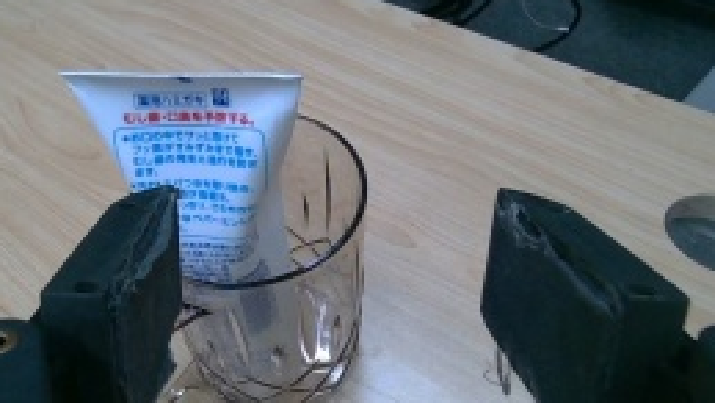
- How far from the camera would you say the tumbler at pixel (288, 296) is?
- That's 6.8 inches.
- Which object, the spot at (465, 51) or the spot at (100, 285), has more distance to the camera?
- The more distant is the spot at (465, 51).
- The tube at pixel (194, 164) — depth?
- Roughly 6.1 inches from the viewpoint.
